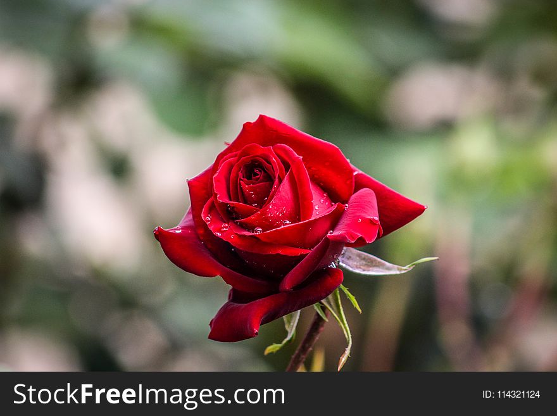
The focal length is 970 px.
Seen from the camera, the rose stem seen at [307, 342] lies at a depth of 31.1 centimetres.
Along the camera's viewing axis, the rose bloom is 31.4 centimetres out.
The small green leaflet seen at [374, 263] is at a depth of 32.5 centimetres.
